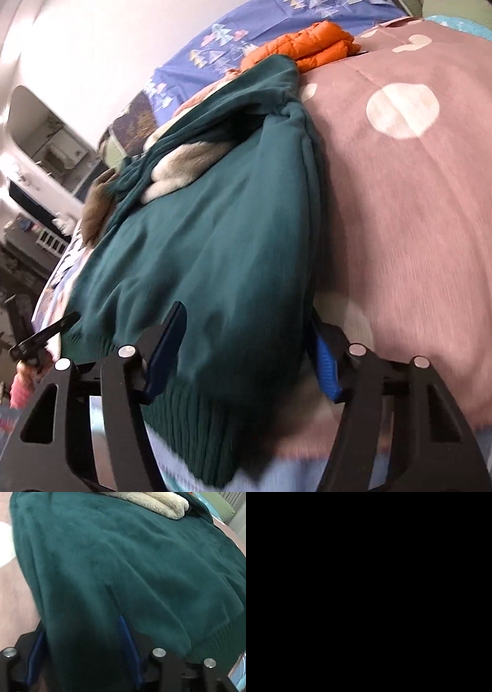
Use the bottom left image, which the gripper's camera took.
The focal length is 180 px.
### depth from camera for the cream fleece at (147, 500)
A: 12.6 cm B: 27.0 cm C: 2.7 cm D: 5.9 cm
B

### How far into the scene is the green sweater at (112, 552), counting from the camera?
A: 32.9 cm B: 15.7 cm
B

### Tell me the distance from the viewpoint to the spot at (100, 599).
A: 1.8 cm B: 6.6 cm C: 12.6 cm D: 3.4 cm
C

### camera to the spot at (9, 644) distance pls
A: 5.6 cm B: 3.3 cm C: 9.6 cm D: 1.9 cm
C

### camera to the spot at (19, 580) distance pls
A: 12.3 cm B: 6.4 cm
A

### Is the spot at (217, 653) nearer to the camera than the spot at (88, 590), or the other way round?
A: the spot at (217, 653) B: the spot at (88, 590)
B

